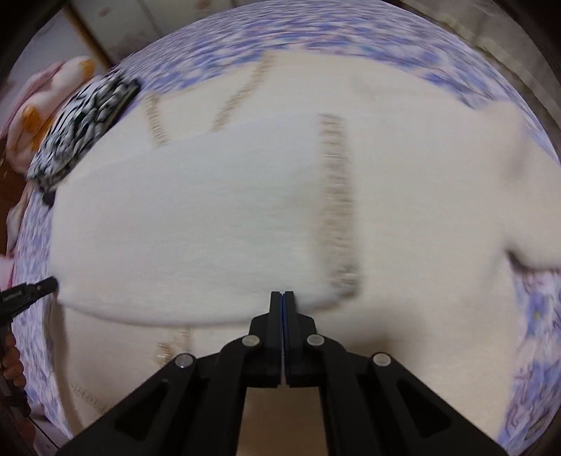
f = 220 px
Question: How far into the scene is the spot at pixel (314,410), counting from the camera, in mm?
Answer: 99

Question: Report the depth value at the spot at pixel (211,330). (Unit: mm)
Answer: 126

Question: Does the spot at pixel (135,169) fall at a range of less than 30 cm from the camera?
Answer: Yes

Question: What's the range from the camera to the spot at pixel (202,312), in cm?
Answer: 13.1

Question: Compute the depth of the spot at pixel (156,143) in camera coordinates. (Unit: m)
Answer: 0.198

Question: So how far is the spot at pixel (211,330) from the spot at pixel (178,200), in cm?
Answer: 10.7

